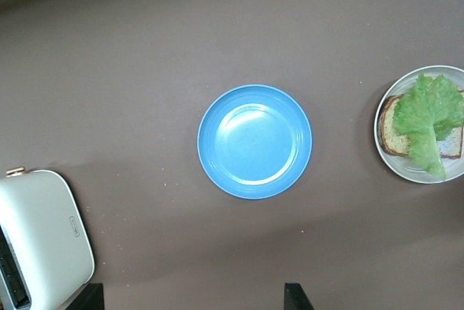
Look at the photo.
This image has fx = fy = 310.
If the gripper's shell got scuffed by the toaster, which side, right or left in the camera's view, would the scuff most likely be on?
left
From the camera's view, which way should the gripper move to get away from the toaster: right or left?
right
